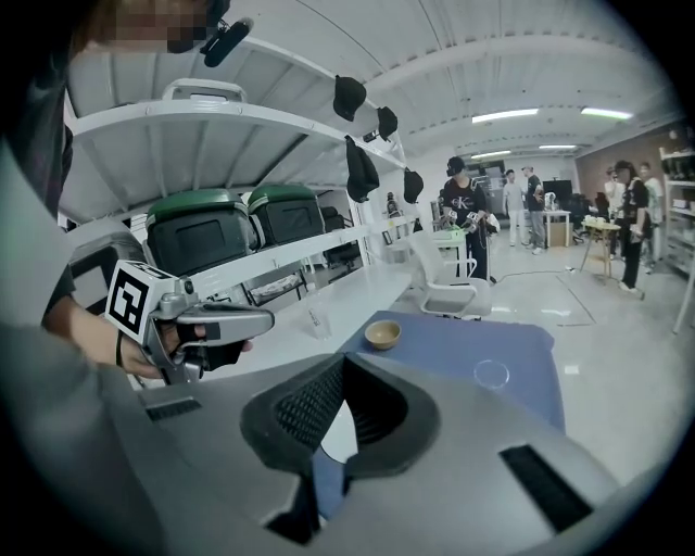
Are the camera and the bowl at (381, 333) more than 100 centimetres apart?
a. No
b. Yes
a.
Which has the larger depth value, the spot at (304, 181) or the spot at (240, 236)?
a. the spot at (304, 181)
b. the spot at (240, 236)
a.
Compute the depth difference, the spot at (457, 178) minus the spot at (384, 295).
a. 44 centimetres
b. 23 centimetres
a.
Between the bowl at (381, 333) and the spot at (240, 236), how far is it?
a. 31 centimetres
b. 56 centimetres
b.
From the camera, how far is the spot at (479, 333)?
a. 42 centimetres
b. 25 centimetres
a.
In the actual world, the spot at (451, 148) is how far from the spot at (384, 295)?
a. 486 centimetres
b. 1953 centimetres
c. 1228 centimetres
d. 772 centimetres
a.
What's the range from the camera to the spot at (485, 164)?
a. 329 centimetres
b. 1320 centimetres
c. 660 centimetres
a.
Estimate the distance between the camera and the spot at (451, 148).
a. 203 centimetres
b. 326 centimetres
b.
